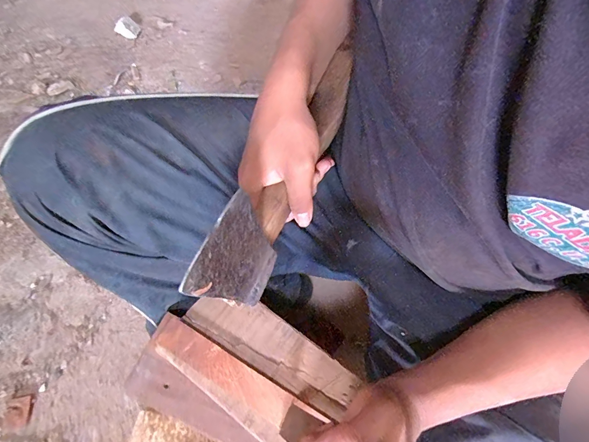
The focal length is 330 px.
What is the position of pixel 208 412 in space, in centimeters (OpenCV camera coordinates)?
(-10.8, 24.0, 41.6)

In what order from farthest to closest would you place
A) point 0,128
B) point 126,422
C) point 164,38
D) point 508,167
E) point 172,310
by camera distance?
1. point 164,38
2. point 0,128
3. point 126,422
4. point 172,310
5. point 508,167

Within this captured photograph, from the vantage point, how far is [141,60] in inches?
37.23

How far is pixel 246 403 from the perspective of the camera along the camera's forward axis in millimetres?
377

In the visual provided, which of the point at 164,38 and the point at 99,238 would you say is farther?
the point at 164,38

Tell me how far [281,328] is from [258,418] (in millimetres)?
99

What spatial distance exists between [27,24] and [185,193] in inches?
42.82

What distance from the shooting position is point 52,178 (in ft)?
0.837

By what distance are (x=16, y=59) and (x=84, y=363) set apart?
0.851 metres

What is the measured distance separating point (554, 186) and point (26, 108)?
1105 mm

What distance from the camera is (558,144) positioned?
175 mm

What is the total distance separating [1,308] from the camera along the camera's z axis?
628 millimetres

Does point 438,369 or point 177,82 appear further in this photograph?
point 177,82

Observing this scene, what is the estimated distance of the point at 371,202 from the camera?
0.325 metres

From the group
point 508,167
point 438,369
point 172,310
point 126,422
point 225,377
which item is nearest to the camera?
point 508,167

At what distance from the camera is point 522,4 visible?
0.506 ft

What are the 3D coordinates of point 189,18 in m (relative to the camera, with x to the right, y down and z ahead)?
(-0.325, -0.632, 1.034)

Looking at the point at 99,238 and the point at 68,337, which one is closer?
the point at 99,238

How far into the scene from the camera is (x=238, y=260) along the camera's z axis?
256 mm

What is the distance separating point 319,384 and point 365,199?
22.7cm

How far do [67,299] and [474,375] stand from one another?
2.257 feet

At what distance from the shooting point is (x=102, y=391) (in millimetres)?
577

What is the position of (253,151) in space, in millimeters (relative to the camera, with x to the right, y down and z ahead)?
(-37, -63, 304)
